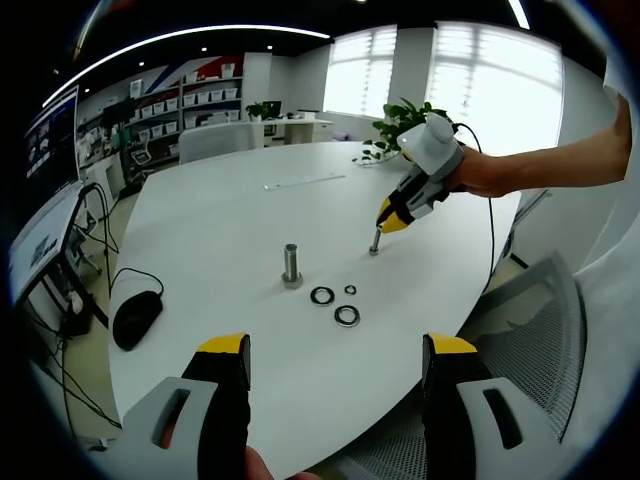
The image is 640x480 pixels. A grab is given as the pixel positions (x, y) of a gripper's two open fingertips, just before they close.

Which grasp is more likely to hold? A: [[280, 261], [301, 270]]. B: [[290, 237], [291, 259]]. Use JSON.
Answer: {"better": "A", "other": "finger_hits_object"}

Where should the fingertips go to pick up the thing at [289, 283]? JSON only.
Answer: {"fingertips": [[280, 267], [302, 262]]}

